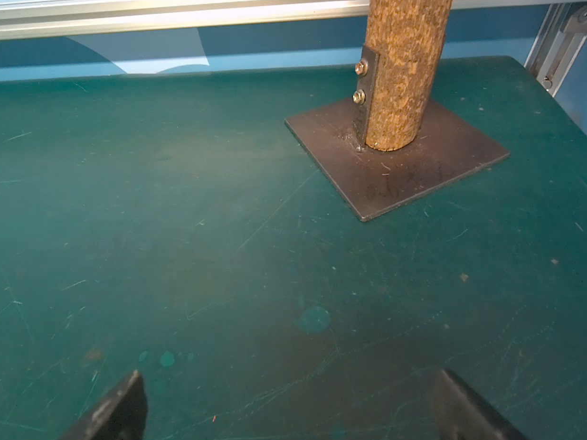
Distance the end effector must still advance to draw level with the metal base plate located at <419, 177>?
around 0.188 meters

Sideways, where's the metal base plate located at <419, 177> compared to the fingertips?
0.111 meters right

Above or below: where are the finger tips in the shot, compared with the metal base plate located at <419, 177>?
below

